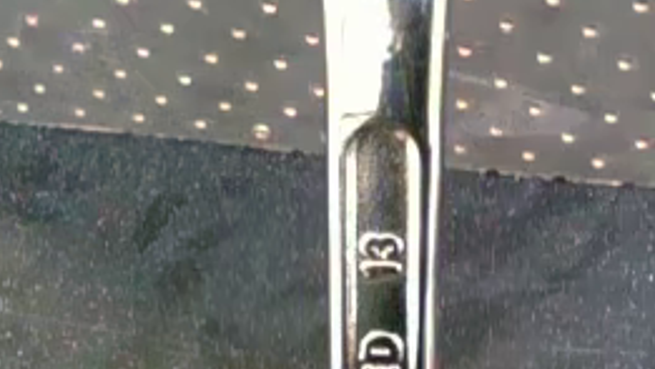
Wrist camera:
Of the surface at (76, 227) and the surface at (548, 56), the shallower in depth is the surface at (548, 56).
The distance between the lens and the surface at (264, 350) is 0.29m.
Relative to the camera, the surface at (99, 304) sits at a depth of 0.31m.
